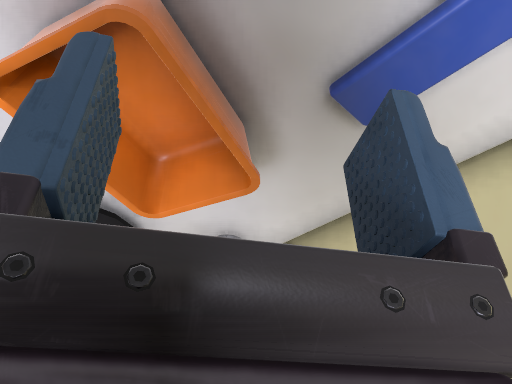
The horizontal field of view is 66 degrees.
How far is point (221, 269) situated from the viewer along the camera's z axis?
66 mm

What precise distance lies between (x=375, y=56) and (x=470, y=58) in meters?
0.063

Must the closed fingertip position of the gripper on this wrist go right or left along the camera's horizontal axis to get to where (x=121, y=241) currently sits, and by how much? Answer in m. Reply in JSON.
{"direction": "left", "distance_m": 0.019}

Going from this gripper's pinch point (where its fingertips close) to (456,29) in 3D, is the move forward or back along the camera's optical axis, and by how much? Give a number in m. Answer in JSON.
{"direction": "forward", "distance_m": 0.123}

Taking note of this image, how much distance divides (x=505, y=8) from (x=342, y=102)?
0.113 meters

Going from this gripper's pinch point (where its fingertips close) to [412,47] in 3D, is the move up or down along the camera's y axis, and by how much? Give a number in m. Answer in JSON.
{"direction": "up", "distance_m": 0.069}

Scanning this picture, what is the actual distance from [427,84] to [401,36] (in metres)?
0.044

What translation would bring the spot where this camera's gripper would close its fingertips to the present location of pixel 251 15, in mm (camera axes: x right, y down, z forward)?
(0, -90, 131)

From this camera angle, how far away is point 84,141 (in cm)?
8.9

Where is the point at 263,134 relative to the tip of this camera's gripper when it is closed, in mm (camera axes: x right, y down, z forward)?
(9, -24, 218)

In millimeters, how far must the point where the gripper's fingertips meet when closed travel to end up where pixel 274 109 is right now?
200

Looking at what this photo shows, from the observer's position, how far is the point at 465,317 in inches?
2.77

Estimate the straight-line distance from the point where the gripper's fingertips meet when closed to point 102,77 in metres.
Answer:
0.047

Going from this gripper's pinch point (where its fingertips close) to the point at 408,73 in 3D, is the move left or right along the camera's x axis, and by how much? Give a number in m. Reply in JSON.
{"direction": "right", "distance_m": 0.110}

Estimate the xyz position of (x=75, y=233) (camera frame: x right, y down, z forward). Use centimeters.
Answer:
(-2.9, 0.7, 6.4)

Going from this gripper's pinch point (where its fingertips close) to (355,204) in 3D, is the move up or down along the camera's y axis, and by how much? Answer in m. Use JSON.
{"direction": "down", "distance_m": 0.031}

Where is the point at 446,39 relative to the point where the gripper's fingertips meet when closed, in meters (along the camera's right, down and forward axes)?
(0.127, -0.073, 0.128)

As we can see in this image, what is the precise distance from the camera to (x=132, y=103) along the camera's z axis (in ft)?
1.036

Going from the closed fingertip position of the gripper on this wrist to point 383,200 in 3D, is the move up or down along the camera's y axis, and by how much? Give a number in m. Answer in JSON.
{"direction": "down", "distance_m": 0.029}

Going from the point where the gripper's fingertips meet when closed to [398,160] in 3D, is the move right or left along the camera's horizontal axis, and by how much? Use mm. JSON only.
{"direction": "right", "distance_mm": 42}
